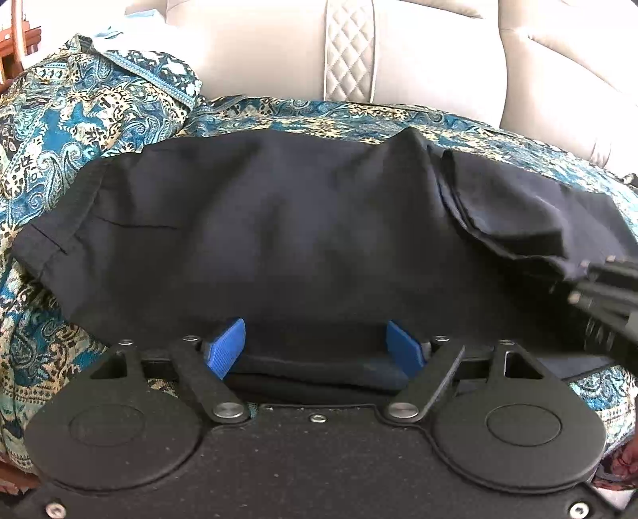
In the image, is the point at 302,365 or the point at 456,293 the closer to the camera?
the point at 302,365

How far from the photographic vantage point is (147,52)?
12.78 inches

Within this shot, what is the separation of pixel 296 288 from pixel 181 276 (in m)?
0.073

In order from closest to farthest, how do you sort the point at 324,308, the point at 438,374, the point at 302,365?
the point at 438,374 < the point at 302,365 < the point at 324,308

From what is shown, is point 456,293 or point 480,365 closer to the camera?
point 480,365

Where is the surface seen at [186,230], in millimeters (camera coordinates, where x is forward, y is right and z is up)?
(190, -92, 15)

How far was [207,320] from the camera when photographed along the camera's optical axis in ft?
0.515

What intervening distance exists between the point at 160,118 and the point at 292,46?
0.251 m

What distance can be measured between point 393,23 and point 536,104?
349mm

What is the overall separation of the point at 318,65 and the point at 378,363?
46.8 cm

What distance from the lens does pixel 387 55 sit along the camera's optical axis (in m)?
0.418

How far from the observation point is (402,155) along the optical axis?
0.854ft

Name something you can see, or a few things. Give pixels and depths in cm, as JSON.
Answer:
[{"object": "beige leather sofa backrest", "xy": [398, 52], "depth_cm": 41.6}, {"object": "teal patterned throw", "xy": [80, 119], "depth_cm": 24.8}]

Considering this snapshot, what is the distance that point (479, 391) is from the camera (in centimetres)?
6.1

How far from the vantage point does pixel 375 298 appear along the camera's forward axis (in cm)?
17.3

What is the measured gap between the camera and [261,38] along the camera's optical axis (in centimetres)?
40.7

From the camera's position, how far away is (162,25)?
356 mm

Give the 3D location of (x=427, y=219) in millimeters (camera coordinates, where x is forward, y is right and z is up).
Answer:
(212, 81, 25)
